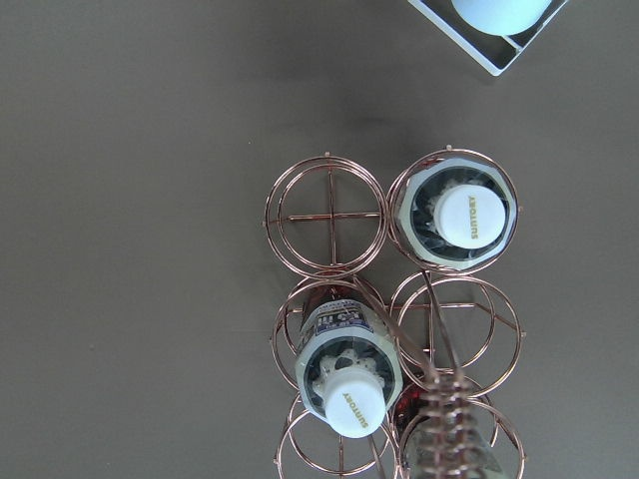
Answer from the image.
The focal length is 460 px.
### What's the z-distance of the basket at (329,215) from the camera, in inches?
18 inches

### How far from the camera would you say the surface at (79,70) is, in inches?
18 inches

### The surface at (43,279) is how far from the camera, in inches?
18 inches

